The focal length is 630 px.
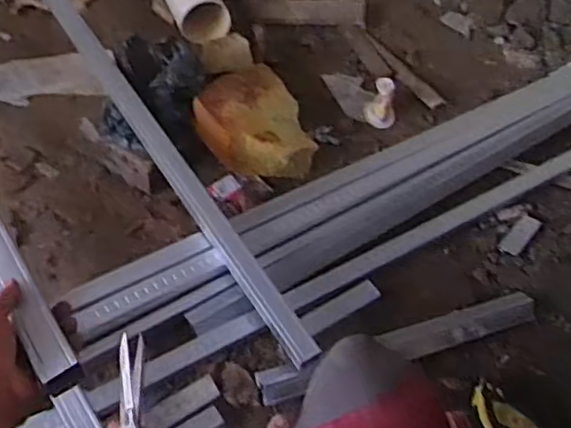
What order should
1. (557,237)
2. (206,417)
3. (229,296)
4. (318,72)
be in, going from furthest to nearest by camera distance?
(318,72), (557,237), (229,296), (206,417)

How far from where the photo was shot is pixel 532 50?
151.2cm

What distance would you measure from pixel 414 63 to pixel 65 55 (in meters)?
0.804

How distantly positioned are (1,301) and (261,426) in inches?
16.82

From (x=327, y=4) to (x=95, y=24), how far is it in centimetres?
55.5

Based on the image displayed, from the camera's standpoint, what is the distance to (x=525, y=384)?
961 mm

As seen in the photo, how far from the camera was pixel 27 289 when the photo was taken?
0.616 meters

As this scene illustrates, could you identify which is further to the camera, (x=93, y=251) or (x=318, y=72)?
(x=318, y=72)

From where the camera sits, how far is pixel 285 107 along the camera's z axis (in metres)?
1.222

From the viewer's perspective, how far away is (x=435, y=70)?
153.3cm

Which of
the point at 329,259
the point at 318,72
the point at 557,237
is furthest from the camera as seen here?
the point at 318,72

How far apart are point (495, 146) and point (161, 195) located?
0.665 m

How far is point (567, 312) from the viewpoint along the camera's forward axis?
3.464 feet

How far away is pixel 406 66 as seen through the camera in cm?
144.3

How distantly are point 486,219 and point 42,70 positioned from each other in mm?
994

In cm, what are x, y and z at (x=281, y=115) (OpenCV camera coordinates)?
(-0.7, -19.1, 121.7)

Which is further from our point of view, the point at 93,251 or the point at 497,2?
the point at 497,2

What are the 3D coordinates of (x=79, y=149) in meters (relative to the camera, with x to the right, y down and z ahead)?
(-0.406, -0.128, 1.242)

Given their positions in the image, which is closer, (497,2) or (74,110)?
(74,110)

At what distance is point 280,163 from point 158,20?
1.884 feet

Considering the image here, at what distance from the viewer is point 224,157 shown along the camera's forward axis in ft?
3.853

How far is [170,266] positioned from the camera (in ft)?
3.270

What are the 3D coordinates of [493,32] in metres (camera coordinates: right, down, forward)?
(0.506, -0.443, 1.529)
